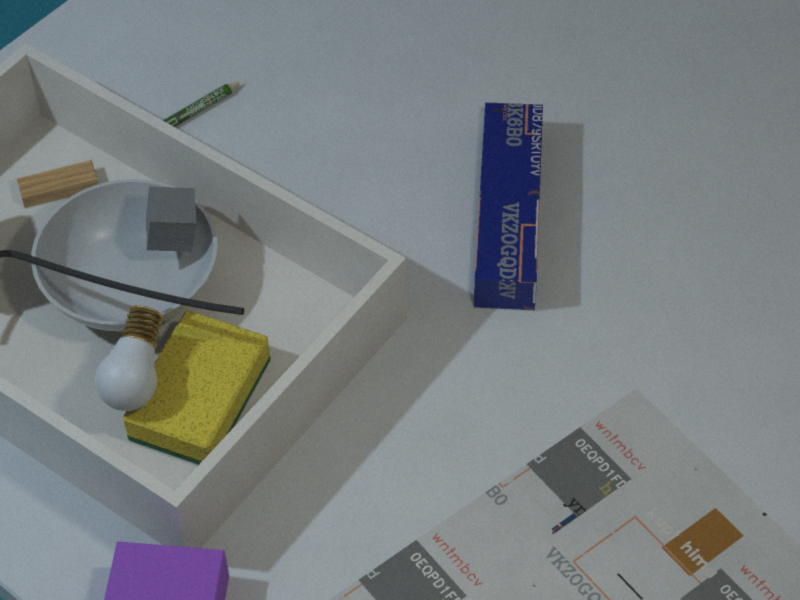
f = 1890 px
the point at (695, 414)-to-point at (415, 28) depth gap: 0.8 feet
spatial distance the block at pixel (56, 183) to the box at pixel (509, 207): 1.2 feet
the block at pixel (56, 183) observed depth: 4.9 feet
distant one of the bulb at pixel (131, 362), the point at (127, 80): the point at (127, 80)
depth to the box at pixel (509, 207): 4.8 feet
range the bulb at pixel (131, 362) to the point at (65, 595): 0.6 feet
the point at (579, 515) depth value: 4.4 feet
